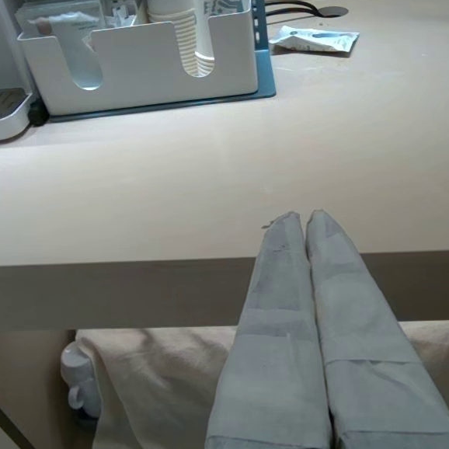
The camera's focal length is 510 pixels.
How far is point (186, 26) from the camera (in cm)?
61.9
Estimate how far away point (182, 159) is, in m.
0.571
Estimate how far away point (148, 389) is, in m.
0.801
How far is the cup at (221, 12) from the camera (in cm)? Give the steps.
Physical size ~ 5.3 cm
Opposite edges: (195, 14), (239, 12)
Size in pixels = sqrt((239 - 195)**2 + (14 - 12)**2) = 44 px
Distance from the camera = focal length * physical size / size in pixels = 510 * 5.3 / 44 = 61.4 cm
